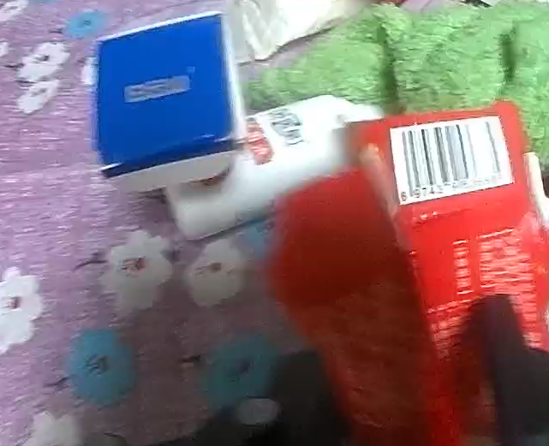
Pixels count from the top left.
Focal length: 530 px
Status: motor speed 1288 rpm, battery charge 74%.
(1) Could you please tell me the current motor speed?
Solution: The motor speed is 1288 rpm.
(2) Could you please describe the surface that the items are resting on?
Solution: A purple floral fabric.
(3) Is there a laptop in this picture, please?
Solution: No, there is no laptop in view.
(4) How far off is the green cloth at (x=512, y=55) from whoever took this picture, in mm? Roughly is fine.
Solution: The estimated depth of the green cloth at (x=512, y=55) from the camera is 116 millimeters.
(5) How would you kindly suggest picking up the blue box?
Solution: Please grip it gently by its opposite sides so that the box isn't crushed.
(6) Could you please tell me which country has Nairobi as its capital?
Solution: Nairobi is the capital of Kenya.
